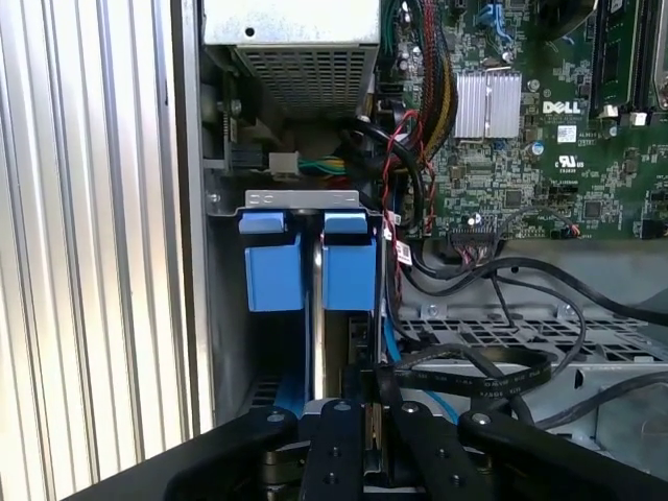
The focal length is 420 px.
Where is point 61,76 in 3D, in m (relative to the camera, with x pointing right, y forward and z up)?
(-0.201, 0.301, 0.132)

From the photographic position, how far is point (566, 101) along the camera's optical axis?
28.8cm

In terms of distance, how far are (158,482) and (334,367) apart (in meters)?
0.10

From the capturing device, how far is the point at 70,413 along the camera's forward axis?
33.2 centimetres

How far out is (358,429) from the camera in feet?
0.32

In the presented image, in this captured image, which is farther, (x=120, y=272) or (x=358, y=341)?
(x=120, y=272)

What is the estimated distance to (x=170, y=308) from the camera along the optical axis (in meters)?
0.32

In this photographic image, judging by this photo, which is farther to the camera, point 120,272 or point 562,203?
point 120,272

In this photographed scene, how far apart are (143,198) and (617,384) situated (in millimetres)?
328

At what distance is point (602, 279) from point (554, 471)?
0.951ft

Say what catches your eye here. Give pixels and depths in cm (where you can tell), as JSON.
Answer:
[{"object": "black flat disk wire", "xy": [472, 385]}, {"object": "perforated cage", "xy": [543, 334], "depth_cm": 28.0}, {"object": "motherboard", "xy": [522, 158], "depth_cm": 29.3}]

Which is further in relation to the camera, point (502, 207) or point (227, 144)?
point (502, 207)

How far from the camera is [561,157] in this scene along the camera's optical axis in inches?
11.55

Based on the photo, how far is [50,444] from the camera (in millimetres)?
334

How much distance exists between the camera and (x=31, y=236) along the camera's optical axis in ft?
1.04

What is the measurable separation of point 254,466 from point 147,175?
10.62 inches

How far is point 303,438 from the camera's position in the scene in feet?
0.34

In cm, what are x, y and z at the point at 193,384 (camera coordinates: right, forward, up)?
(-5.5, 16.1, -5.0)
